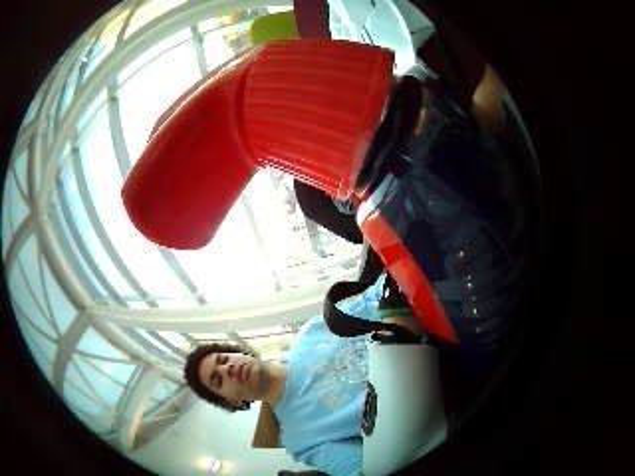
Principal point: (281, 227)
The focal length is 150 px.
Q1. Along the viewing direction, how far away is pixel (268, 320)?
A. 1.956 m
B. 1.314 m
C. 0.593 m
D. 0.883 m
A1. B

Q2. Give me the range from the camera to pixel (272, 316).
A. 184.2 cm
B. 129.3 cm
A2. B

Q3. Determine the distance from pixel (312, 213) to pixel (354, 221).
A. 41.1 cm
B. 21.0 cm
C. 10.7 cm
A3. B

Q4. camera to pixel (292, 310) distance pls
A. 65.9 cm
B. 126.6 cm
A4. B

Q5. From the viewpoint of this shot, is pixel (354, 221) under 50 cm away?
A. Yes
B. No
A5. B

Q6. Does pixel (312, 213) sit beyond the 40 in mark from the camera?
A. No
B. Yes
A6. A

